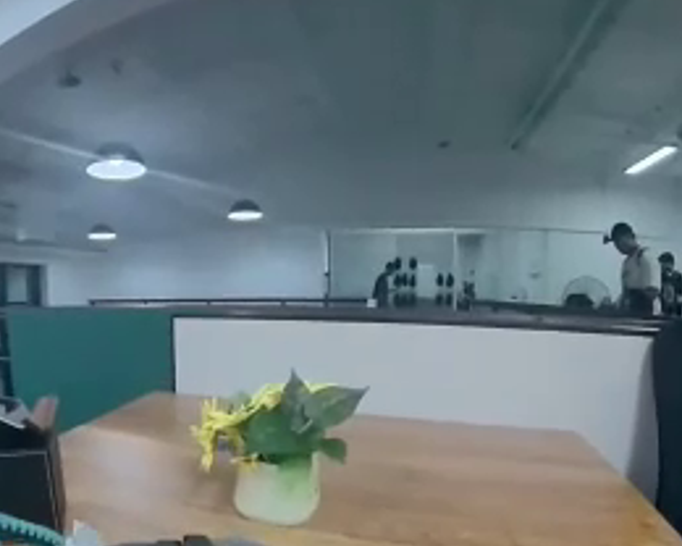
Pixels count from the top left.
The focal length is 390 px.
<question>Figure out whether pixel (x=161, y=234) or pixel (x=166, y=17) is nearer the camera. Tell me briefly.</question>
<answer>Of pixel (x=166, y=17) and pixel (x=161, y=234), the one in front from the camera's view is pixel (x=166, y=17).</answer>
<question>Which is nearer in depth, pixel (x=166, y=431) or pixel (x=80, y=274)? Tell me briefly.</question>
<answer>Between pixel (x=166, y=431) and pixel (x=80, y=274), the lens is nearest to pixel (x=166, y=431).</answer>
<question>depth from camera for pixel (x=171, y=11)
Report lengths in cm. Tell me briefly.</question>
<answer>Measured from the camera, pixel (x=171, y=11) is 263 centimeters away.</answer>
<question>Distance from camera to pixel (x=253, y=27) minus distance to pixel (x=27, y=59): what is it (cm)? Tell me briefly.</question>
<answer>With pixel (x=27, y=59) set to zero depth, pixel (x=253, y=27) sits at 169 centimeters.</answer>
<question>How far would I have to move to get from pixel (x=80, y=274) to pixel (x=27, y=59) in a straight line (cm)? Tell me briefly.</question>
<answer>The real-world distance between pixel (x=80, y=274) and pixel (x=27, y=59) is approximately 408 centimeters.</answer>
